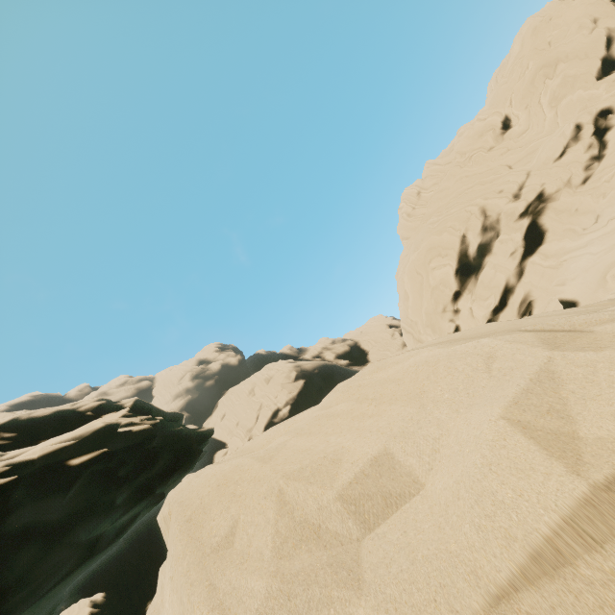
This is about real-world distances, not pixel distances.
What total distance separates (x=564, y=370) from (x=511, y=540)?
843 millimetres

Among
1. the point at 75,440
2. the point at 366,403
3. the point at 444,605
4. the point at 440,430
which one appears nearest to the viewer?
the point at 444,605

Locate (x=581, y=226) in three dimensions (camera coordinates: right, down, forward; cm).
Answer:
(2483, -735, 2783)

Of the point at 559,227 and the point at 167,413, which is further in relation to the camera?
the point at 559,227

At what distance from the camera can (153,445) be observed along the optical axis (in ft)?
40.4

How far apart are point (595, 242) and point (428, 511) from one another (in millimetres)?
34950

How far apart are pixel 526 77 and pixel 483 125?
6.01 metres

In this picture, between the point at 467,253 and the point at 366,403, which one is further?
the point at 467,253

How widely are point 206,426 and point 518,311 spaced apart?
60.9 meters

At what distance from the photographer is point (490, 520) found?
1.10 m

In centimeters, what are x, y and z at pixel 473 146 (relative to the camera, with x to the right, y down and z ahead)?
(2230, -2166, 4138)

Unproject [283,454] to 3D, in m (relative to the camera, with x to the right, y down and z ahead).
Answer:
(-0.17, 1.03, 2.16)

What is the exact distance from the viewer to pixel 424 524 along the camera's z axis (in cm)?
127

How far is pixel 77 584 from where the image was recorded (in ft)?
125

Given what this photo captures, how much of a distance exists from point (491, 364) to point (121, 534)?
14.7 meters

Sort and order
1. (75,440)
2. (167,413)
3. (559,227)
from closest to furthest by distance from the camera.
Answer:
(75,440), (167,413), (559,227)

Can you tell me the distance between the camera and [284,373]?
67562 mm

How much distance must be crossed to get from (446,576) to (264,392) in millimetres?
67099

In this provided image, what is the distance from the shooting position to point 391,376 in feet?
8.11

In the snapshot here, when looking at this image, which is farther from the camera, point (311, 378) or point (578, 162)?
point (311, 378)

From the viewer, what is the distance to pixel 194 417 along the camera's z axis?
6925 cm

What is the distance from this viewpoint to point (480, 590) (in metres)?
1.01

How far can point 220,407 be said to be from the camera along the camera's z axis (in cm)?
6925
